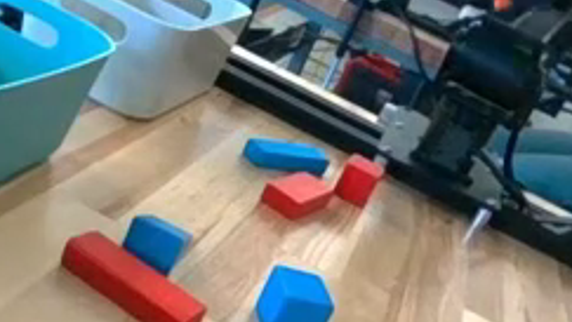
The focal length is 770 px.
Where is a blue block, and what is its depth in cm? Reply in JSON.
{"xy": [154, 238], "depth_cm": 41.1}
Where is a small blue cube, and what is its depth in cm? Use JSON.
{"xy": [295, 306], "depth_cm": 39.9}
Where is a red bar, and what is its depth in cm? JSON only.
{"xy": [114, 271], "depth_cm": 37.7}
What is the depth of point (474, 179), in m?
0.725
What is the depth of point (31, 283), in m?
0.366
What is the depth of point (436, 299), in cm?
53.3
